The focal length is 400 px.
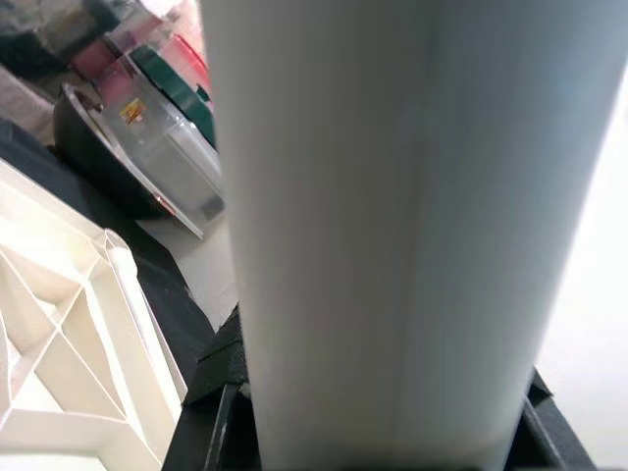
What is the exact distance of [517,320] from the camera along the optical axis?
5.0 cm

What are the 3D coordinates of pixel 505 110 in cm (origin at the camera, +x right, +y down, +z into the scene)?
(1.8, -1.2, 3.8)

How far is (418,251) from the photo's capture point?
43 mm

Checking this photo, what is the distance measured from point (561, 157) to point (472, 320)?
0.068 ft

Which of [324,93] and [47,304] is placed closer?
[324,93]

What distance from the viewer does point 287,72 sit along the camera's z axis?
39 mm

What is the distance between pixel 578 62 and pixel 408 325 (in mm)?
32

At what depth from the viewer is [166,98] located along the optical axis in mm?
844

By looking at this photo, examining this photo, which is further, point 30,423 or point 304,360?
point 30,423

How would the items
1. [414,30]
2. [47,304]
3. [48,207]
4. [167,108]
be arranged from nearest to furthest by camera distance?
[414,30]
[47,304]
[48,207]
[167,108]

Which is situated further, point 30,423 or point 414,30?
point 30,423

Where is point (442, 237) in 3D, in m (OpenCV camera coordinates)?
(0.013, 0.000, 0.043)

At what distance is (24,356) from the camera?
307mm

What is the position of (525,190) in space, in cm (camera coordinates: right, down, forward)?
(2.2, -0.5, 4.2)

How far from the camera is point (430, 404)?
5.1cm

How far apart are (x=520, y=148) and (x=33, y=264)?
45.3 cm

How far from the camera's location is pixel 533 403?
7.0 centimetres

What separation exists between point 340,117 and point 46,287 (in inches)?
17.49

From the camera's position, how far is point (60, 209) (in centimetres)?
51.5

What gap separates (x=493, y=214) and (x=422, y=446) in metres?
0.03

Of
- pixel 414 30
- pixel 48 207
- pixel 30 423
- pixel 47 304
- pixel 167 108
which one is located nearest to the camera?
pixel 414 30

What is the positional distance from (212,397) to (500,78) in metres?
0.06

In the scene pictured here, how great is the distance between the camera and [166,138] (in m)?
0.81
